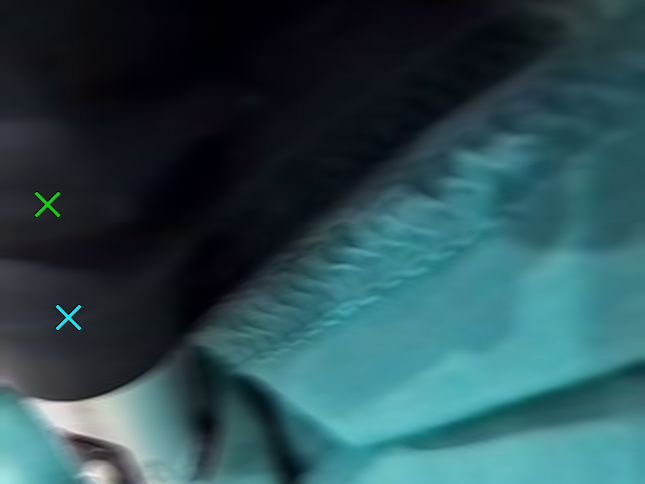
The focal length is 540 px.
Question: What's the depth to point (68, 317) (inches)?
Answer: 2.4 inches

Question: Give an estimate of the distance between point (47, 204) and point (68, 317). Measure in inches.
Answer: 0.6 inches

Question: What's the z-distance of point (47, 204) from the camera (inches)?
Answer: 2.0 inches

